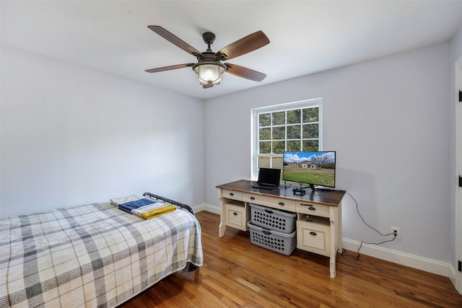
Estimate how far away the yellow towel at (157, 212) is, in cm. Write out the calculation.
Edge pixels: (141, 217), (175, 206)
Actual span ~ 37.1 cm
Apparent span = sqrt((175 - 141)**2 + (217 - 206)**2) = 36 px
Focal length ~ 190 px
Depth = focal length * actual span / apparent span = 190 * 37.1 / 36 = 195.8 cm
